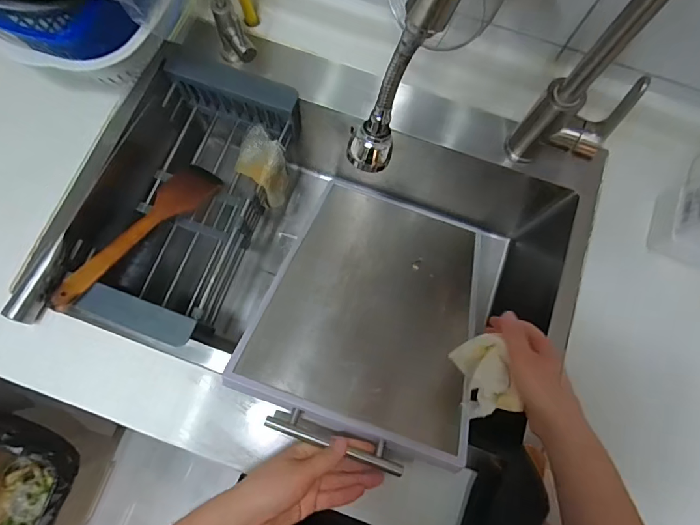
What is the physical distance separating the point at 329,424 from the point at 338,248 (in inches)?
9.83

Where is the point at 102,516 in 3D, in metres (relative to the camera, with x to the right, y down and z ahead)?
(-0.652, 0.667, 1.100)

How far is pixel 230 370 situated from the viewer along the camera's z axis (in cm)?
46.8

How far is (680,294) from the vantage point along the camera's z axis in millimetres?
542

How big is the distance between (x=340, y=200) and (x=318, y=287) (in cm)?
19.5

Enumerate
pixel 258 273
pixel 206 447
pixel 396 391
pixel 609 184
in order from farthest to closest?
pixel 258 273, pixel 609 184, pixel 396 391, pixel 206 447

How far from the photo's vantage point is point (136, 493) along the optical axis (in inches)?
45.16

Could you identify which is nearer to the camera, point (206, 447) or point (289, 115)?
point (206, 447)

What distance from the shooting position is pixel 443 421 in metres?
0.488

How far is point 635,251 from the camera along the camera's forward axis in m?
0.572

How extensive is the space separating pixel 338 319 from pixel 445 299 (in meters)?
0.164

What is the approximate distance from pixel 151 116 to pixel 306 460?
50.3 centimetres

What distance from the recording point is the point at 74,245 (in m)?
0.527

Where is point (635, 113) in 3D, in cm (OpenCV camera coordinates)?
(36.1, -18.9, 55.0)

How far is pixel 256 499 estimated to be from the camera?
382 millimetres

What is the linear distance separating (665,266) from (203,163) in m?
0.646

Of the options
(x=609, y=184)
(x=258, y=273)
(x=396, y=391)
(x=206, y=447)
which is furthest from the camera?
(x=258, y=273)

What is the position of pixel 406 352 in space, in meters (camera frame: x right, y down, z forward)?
(0.070, 0.113, 0.540)

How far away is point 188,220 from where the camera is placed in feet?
1.994

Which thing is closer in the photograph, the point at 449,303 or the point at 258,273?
the point at 449,303

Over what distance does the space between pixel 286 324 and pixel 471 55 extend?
42.7cm

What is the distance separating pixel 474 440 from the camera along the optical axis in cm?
48.6
